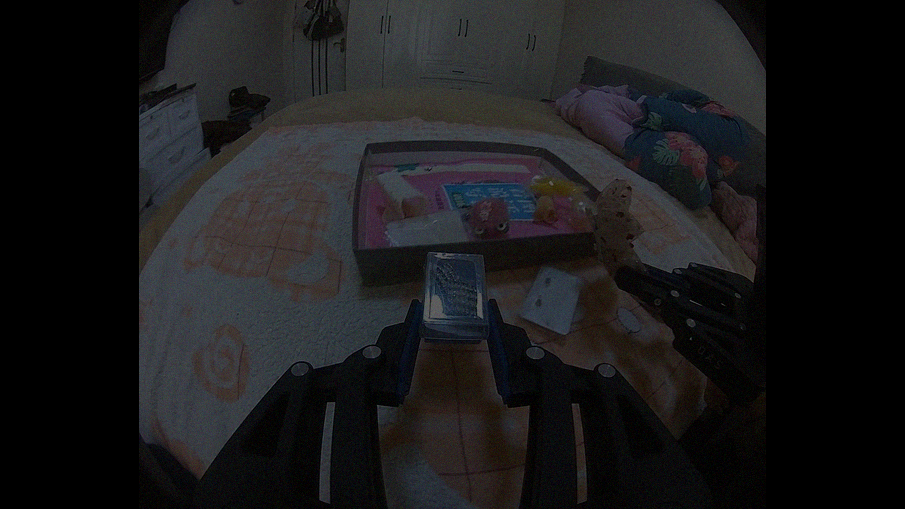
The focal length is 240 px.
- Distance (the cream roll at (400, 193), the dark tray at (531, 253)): 12.6cm.
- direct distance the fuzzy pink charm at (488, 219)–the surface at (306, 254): 17.2cm.
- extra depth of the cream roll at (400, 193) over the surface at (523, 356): 13.3cm.
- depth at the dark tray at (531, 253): 20.0cm.
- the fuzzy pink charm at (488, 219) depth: 22.3cm.
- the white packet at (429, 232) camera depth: 20.7cm.
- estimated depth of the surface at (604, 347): 15.1cm.
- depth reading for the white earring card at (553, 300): 17.2cm.
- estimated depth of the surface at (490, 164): 36.6cm.
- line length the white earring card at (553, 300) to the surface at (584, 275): 6.7cm.
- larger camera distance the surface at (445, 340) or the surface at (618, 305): The surface at (618, 305).
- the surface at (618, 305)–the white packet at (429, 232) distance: 19.1cm.
